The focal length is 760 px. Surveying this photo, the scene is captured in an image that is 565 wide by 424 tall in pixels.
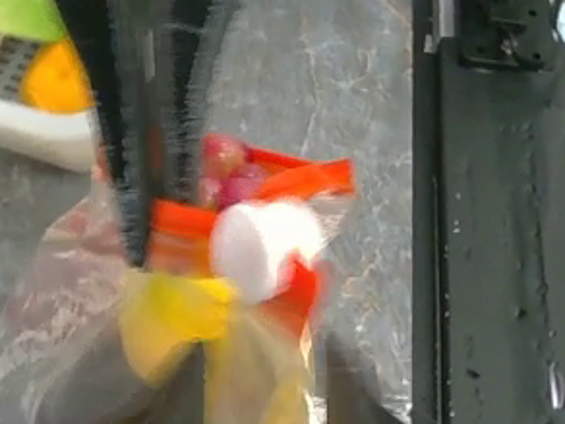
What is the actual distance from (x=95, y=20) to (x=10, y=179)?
15.21 inches

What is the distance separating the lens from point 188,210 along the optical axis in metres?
0.128

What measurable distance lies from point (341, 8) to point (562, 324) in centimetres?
27.1

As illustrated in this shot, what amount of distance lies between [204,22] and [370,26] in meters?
0.462

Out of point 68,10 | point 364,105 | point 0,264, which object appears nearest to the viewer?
point 68,10

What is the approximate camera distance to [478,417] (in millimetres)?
420

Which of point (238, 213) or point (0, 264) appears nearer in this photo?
point (238, 213)

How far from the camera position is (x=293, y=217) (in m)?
0.117

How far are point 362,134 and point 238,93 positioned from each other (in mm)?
87

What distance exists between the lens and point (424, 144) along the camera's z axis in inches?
20.52

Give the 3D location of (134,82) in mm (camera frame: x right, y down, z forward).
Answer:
(-22, -19, 116)

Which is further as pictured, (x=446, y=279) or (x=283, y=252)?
(x=446, y=279)

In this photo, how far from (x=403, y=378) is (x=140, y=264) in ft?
1.051

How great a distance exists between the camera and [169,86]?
0.384 feet

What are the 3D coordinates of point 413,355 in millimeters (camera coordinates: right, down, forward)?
(76, 84, 439)

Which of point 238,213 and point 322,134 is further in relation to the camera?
point 322,134

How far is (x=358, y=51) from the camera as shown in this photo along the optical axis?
1.781ft

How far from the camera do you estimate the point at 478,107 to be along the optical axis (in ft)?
1.725

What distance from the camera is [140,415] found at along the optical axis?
10.3 centimetres

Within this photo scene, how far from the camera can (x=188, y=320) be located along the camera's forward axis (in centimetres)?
13.8

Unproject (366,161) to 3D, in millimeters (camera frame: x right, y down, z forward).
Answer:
(55, -32, 499)

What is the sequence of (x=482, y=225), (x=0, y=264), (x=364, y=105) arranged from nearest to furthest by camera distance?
1. (x=0, y=264)
2. (x=482, y=225)
3. (x=364, y=105)

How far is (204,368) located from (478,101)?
430 mm
